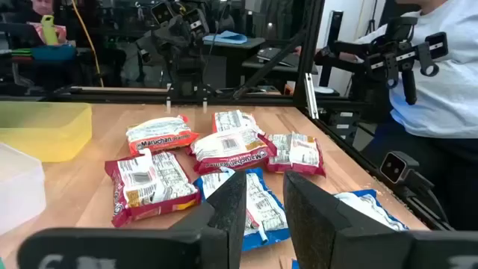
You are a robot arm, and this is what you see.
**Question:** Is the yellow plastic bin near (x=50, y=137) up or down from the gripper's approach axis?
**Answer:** Move down.

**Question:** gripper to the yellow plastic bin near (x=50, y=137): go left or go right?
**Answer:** Left!

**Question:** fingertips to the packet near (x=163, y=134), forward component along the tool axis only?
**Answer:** Around 33.4cm forward.

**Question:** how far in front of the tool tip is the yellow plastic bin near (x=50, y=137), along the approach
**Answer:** 28.2cm or so.

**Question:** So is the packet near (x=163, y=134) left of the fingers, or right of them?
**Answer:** Confirmed: left.

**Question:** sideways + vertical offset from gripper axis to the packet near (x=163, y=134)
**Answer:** It's 15.9cm left and 9.6cm down in the gripper's frame.

